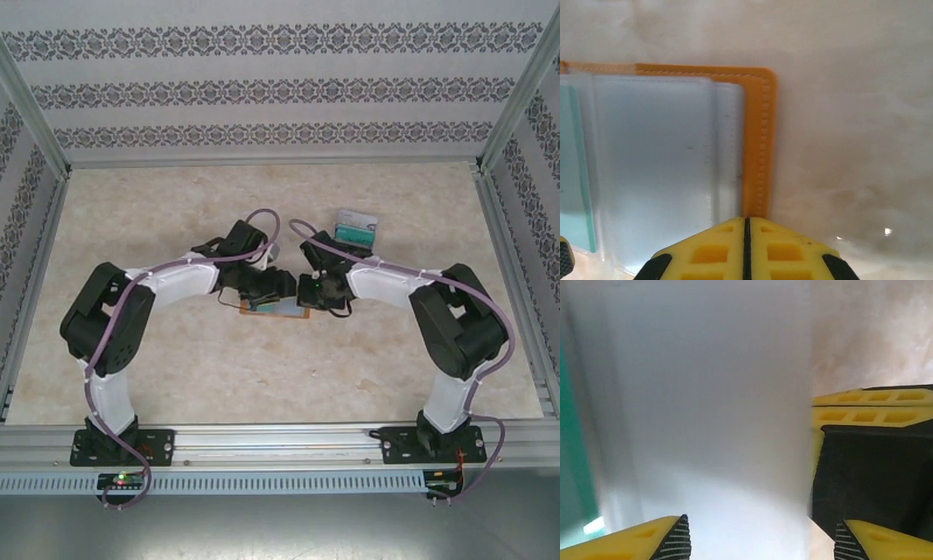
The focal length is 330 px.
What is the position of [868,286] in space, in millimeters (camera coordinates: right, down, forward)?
(66, -72, 173)

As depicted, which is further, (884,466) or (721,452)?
(721,452)

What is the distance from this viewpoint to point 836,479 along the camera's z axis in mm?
108

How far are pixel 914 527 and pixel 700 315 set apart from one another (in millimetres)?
97

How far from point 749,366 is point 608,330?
5.2 centimetres

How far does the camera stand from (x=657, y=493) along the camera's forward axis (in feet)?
0.388

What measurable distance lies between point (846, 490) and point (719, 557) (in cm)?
7.0

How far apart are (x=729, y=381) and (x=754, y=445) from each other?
0.029 metres

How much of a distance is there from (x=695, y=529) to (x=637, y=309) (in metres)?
0.084

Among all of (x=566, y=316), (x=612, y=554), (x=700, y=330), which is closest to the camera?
(x=612, y=554)

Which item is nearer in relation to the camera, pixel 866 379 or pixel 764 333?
pixel 764 333

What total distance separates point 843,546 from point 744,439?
0.059 metres

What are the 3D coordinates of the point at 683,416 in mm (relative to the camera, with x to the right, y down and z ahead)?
(-22, -1, 118)

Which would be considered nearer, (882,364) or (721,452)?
(721,452)

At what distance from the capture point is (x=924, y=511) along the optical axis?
0.096m

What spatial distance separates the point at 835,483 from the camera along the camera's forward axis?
0.355ft

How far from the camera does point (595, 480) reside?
0.101 meters

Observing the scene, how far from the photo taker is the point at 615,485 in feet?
0.348

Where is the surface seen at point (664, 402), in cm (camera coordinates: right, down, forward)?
(-2.8, -0.6, 11.3)

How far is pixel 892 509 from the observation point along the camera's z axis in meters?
0.097

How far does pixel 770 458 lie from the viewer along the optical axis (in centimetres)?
14.3

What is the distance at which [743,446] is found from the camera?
134mm

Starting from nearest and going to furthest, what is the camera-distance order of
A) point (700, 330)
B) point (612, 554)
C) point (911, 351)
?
1. point (612, 554)
2. point (700, 330)
3. point (911, 351)
